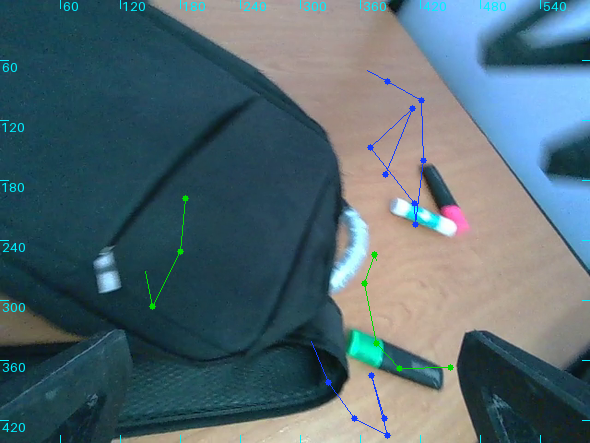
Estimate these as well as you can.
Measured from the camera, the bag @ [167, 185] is 24.9 cm away.
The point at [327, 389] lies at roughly 29.2 cm from the camera.
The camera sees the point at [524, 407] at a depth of 7.0 cm.
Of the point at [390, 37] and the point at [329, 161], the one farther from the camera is the point at [390, 37].
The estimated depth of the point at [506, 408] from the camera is 8.0 cm.
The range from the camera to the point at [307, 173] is 31.9 cm.
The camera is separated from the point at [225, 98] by 32.7 cm.
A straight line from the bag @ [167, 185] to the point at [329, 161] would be 16.0 cm long.
